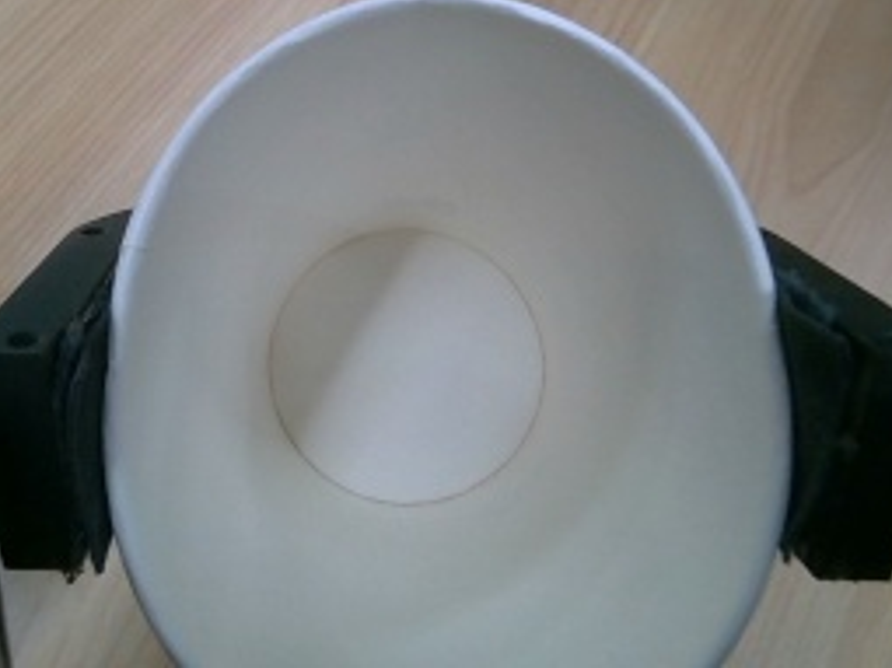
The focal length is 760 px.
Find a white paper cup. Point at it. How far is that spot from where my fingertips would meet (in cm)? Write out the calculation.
Where the fingertips would meet: at (403, 262), depth ≈ 11.2 cm
White paper cup: at (435, 354), depth ≈ 13.8 cm
Ahead = object depth - fingertip depth = 13.8 - 11.2 = 2.6 cm
Right of the fingertips ≈ 0.8 cm
Down from the fingertips ≈ 1.7 cm
Distance = √(ahead² + right² + down²) = √(2.6² + 0.8² + 1.7²) = 3.2 cm
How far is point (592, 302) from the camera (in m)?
0.11
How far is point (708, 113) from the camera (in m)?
0.20
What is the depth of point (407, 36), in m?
0.09
